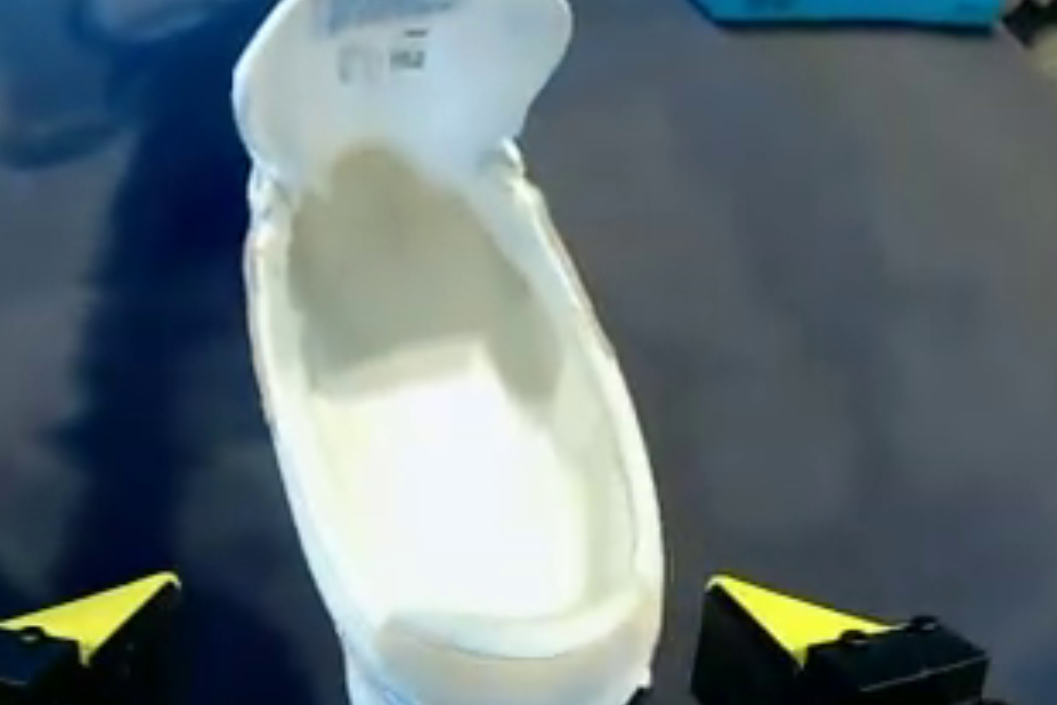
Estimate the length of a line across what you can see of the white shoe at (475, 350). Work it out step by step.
Actual span ≈ 8.4 cm
Edges: (261, 389), (601, 328)
Span in pixels = √((601 − 261)² + (389 − 328)²) = 345 px
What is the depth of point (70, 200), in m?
0.332
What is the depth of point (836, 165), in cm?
34.2
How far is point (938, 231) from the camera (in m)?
0.317
